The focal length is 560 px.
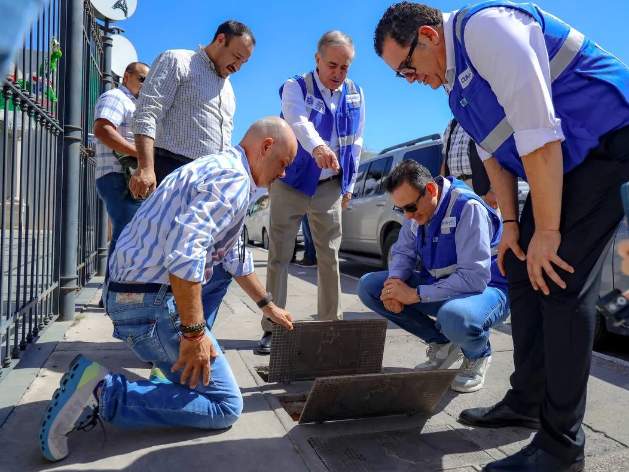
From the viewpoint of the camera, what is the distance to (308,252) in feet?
31.4

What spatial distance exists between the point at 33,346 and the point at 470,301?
8.37 ft

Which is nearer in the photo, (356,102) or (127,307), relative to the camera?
(127,307)

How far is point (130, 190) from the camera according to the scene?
375 cm

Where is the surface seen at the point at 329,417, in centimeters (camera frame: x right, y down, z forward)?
(7, 80, 249)

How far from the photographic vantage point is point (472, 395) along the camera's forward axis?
298 cm

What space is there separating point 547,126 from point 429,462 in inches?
52.9

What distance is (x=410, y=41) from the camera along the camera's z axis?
218 centimetres

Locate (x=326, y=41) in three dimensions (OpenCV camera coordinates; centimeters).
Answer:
(8, -128, 367)

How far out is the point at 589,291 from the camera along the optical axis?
6.50 feet

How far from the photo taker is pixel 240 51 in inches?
141

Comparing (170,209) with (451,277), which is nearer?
(170,209)

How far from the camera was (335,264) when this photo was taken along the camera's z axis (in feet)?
12.7

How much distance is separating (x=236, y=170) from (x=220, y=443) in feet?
3.63

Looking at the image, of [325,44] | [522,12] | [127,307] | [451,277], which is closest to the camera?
[522,12]

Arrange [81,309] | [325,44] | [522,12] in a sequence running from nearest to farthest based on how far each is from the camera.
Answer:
[522,12] < [325,44] < [81,309]

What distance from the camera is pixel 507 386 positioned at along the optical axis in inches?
122

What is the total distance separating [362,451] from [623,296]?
4.57ft

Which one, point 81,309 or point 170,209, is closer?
point 170,209

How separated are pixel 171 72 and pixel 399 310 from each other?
1.99m

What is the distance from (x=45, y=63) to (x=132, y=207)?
1.11 metres

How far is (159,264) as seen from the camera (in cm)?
230

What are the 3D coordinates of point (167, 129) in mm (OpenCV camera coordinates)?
(-925, -672, 3573)
